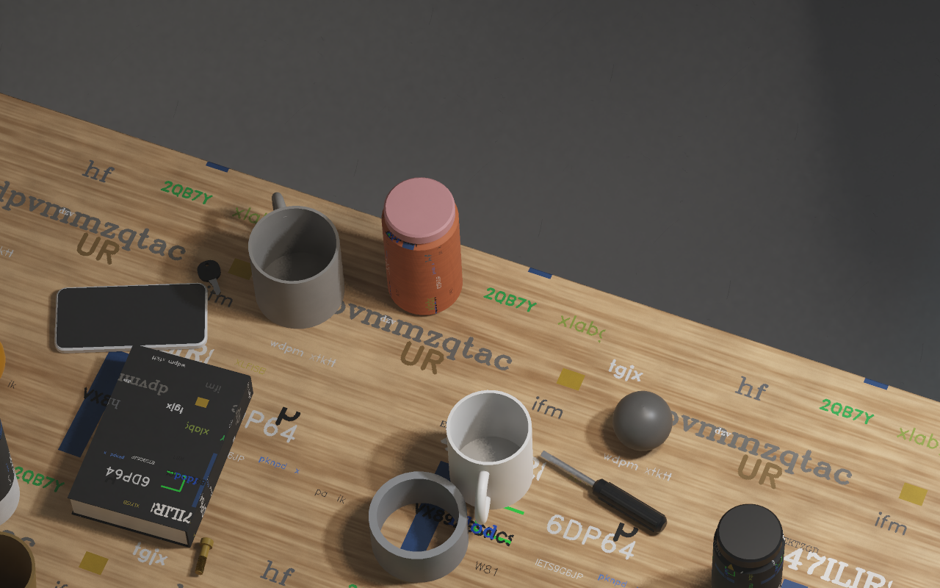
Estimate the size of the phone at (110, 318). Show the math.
Actual size ≈ 14.7 cm
Endpoints: (55, 320), (207, 315)
Apparent size = sqrt((207 - 55)^2 + (320 - 315)^2) = 152 px
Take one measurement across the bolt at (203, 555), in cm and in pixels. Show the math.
Actual size ≈ 3.6 cm
Endpoints: (198, 574), (208, 537)
Apparent size = sqrt((208 - 198)^2 + (574 - 537)^2) = 38 px
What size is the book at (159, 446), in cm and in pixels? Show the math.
Actual size ≈ 17.7 cm
Endpoints: (126, 529), (194, 361)
Apparent size = sqrt((194 - 126)^2 + (529 - 361)^2) = 181 px
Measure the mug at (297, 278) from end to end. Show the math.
Actual size ≈ 11.8 cm
Endpoints: (289, 206), (303, 328)
Apparent size = sqrt((303 - 289)^2 + (328 - 206)^2) = 123 px
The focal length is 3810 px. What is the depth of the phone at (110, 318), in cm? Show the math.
Depth = focal length * actual size / apparent size = 3810 * 14.7 / 152 = 368.5 cm
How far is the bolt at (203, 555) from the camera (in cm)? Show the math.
Depth = focal length * actual size / apparent size = 3810 * 3.6 / 38 = 360.9 cm
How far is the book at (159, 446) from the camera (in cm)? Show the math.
Depth = focal length * actual size / apparent size = 3810 * 17.7 / 181 = 372.6 cm
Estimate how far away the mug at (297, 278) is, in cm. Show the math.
Depth = focal length * actual size / apparent size = 3810 * 11.8 / 123 = 365.5 cm
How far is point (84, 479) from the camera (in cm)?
356.6
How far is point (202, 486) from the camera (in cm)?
355.8
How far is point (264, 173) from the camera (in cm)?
473.6
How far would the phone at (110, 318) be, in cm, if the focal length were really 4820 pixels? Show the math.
Depth = focal length * actual size / apparent size = 4820 * 14.7 / 152 = 466.1 cm
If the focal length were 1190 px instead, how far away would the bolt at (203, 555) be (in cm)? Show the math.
Depth = focal length * actual size / apparent size = 1190 * 3.6 / 38 = 112.7 cm
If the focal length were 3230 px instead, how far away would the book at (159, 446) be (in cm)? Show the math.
Depth = focal length * actual size / apparent size = 3230 * 17.7 / 181 = 315.9 cm
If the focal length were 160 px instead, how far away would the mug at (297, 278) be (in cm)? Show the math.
Depth = focal length * actual size / apparent size = 160 * 11.8 / 123 = 15.3 cm
